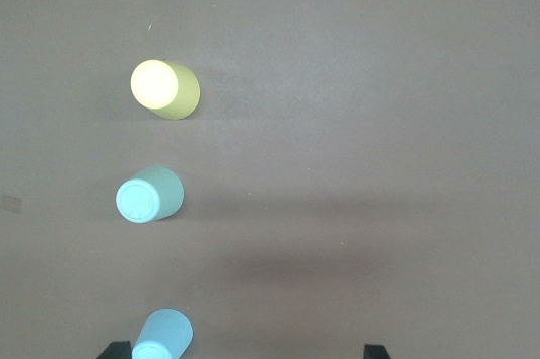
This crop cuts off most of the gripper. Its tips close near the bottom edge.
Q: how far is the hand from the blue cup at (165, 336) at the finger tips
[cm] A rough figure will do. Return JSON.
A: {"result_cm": 42}
